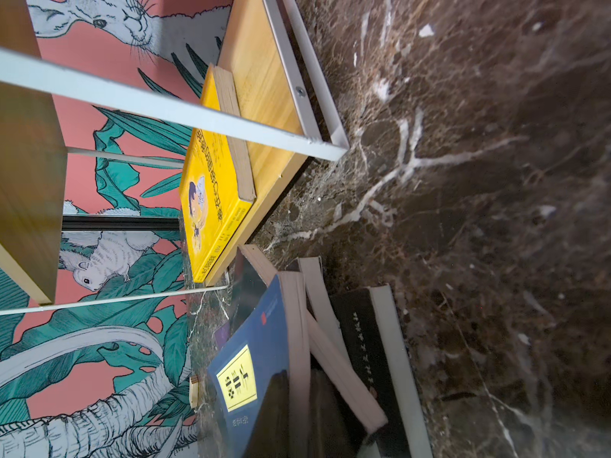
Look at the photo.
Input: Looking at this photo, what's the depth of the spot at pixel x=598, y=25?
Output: 3.4 inches
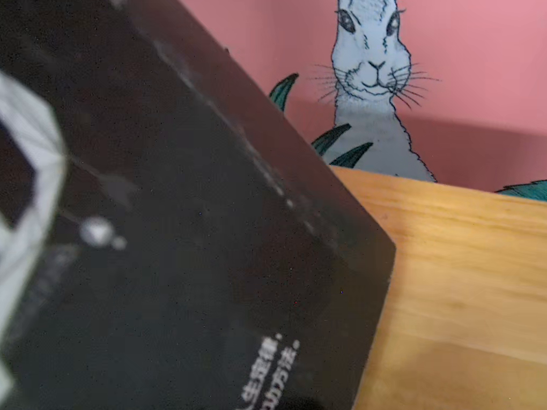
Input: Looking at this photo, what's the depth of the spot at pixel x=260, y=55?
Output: 13.2 inches
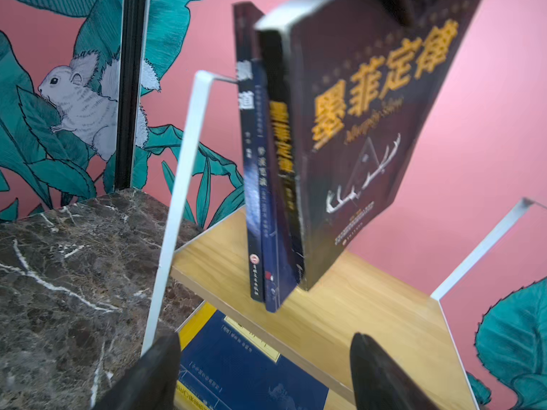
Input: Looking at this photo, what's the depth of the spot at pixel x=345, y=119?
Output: 5.5 inches
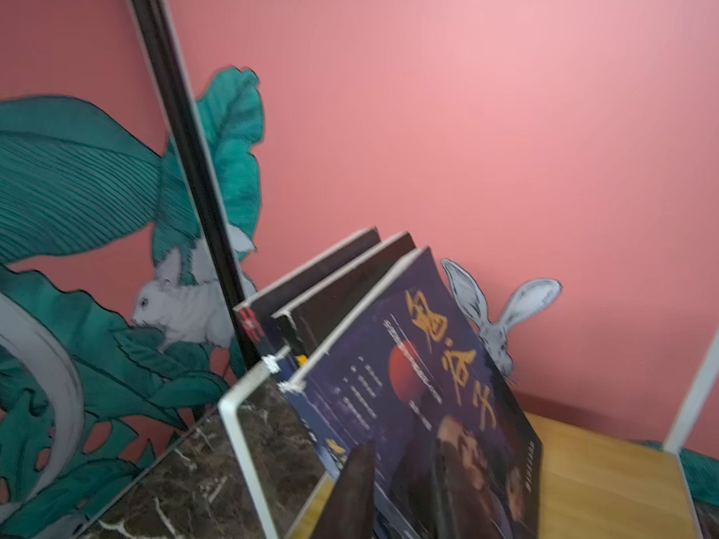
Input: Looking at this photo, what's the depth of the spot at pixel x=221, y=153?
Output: 25.4 inches
